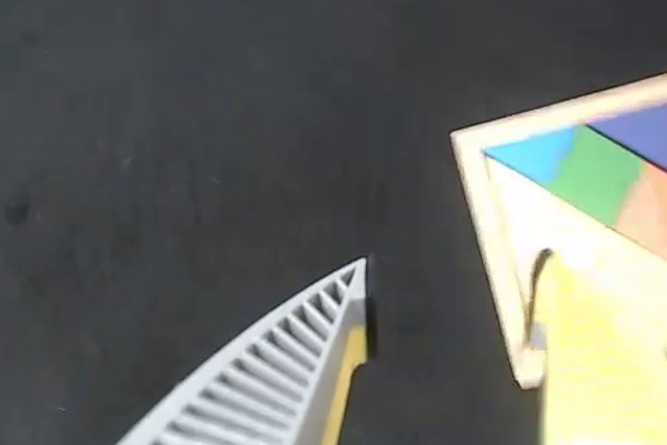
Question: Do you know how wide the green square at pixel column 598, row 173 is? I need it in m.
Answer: 0.033 m

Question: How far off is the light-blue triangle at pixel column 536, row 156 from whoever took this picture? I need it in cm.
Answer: 30.3 cm

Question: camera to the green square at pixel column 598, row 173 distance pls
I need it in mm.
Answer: 299 mm

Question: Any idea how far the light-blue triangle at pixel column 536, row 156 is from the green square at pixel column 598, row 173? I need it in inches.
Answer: 1.2 in

